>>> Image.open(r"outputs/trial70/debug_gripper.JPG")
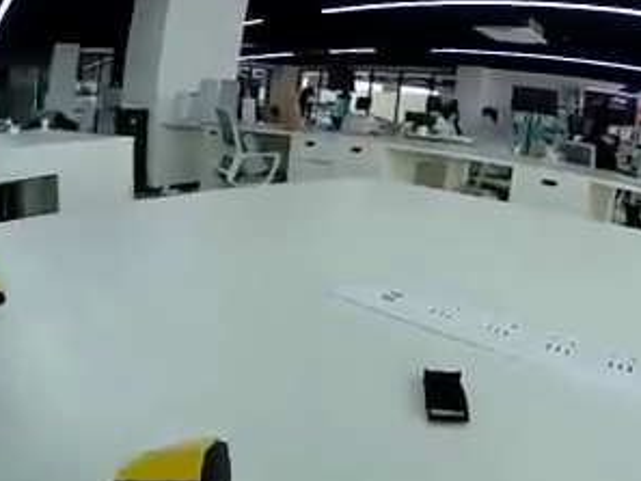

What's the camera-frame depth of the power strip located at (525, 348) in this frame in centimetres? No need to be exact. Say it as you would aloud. Twenty-six centimetres.
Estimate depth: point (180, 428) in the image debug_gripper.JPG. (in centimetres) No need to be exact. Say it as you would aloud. Nineteen centimetres.
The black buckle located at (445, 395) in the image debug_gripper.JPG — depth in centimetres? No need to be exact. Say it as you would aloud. Twenty-one centimetres.
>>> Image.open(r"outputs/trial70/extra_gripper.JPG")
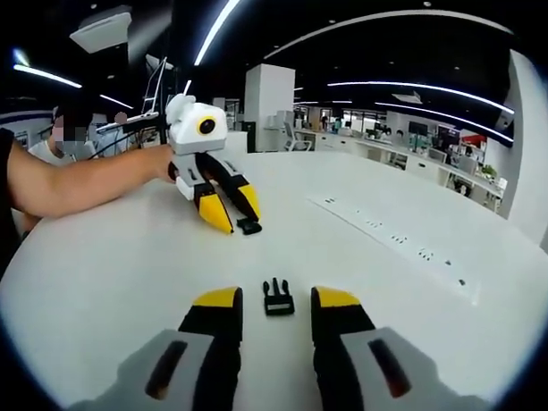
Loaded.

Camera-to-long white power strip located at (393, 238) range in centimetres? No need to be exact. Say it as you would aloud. Twenty centimetres.
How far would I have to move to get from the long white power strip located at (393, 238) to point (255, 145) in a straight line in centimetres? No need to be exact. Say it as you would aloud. Four hundred eighty-seven centimetres.
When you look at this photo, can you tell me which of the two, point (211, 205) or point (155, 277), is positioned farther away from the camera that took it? Point (211, 205).
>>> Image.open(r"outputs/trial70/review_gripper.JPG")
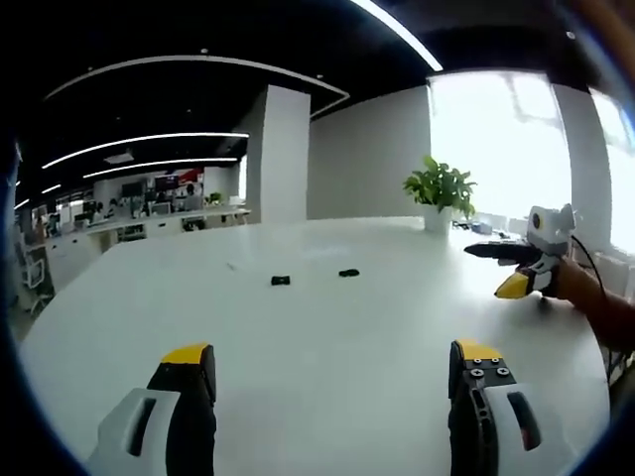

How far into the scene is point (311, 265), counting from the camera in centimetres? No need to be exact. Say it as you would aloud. Forty centimetres.
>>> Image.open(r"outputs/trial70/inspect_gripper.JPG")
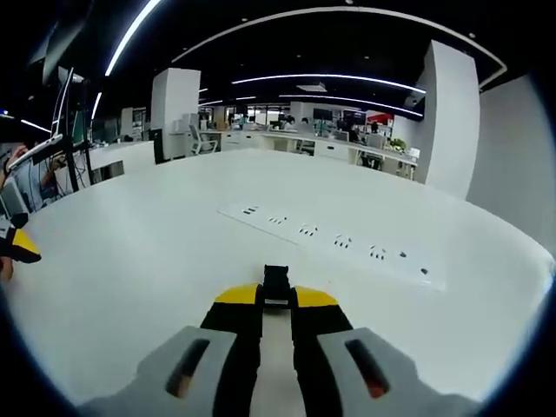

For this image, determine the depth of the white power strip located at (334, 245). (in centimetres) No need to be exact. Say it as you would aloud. Nineteen centimetres.
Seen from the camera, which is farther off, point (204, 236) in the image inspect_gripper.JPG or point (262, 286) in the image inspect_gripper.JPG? Point (204, 236) in the image inspect_gripper.JPG.
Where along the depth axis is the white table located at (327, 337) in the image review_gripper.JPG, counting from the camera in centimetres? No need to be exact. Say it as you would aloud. Nineteen centimetres.
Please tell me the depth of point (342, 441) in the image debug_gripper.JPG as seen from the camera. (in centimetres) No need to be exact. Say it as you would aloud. Eighteen centimetres.
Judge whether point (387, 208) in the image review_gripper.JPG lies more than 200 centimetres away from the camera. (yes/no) Yes.
